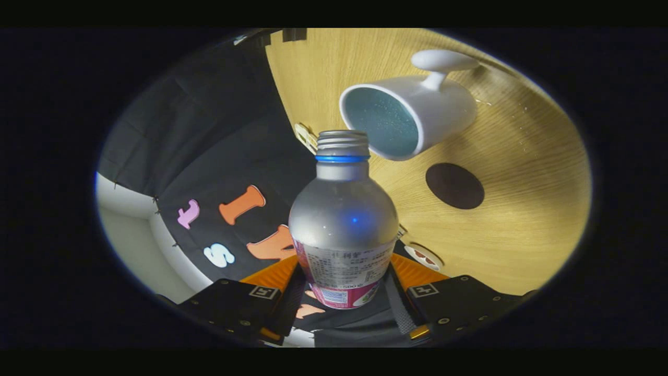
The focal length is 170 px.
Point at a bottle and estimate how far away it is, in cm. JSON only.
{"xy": [344, 220], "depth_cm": 7.6}
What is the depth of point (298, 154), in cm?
67.1
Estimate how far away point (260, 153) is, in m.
0.64
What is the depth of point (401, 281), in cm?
8.6
